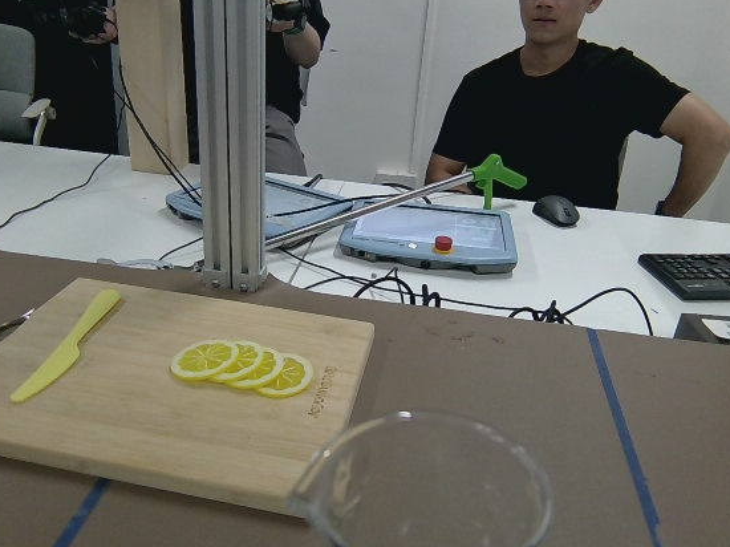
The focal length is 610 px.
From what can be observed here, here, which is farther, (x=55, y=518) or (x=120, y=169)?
(x=120, y=169)

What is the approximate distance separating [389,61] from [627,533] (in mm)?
2219

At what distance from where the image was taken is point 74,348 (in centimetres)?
54.9

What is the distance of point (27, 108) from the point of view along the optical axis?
91.33 inches

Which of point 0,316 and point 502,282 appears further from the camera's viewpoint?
point 502,282

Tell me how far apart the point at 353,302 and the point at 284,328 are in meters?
0.110

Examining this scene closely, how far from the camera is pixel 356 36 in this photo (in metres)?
2.383

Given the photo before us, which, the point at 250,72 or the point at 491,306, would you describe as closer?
the point at 250,72

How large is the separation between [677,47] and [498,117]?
3.942ft

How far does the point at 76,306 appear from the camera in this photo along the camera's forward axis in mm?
616

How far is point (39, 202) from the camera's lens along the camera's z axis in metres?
1.149

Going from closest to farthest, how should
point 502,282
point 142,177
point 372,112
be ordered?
point 502,282 → point 142,177 → point 372,112

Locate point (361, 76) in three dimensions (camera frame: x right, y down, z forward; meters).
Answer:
(-0.013, -0.793, 2.449)

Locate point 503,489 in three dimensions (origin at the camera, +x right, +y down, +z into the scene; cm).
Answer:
(3.9, 6.0, 17.2)

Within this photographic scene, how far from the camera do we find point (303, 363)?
554mm

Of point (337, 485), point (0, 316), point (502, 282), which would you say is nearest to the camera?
point (337, 485)

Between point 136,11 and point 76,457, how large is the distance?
1.012 metres

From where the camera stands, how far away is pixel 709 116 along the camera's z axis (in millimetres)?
1309

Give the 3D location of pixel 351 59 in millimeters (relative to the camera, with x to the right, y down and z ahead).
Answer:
(-55, -855, 2425)

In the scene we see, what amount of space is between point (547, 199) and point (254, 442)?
3.145 feet

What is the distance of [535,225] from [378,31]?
1.456 metres

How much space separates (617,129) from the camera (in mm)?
1449

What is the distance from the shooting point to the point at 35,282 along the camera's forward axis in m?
0.688
